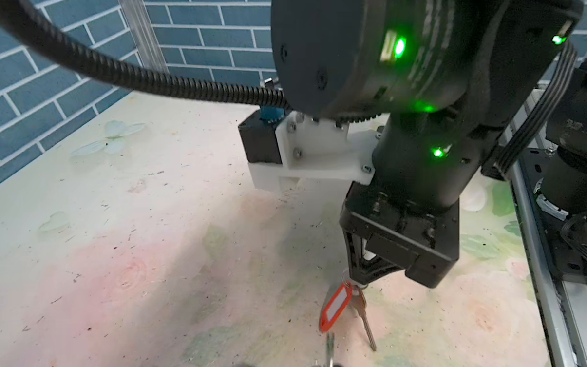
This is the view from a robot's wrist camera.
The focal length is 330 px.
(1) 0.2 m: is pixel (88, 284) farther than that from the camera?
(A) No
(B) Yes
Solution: (B)
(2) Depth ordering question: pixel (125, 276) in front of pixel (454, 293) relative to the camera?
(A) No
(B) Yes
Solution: (A)
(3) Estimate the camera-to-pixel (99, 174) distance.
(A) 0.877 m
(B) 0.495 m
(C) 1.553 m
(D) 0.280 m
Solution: (B)
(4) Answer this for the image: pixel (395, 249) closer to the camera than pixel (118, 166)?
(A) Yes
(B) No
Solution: (A)
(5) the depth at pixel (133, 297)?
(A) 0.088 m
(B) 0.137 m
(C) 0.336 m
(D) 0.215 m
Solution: (C)
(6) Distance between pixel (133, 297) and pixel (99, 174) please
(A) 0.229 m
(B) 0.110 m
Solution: (A)
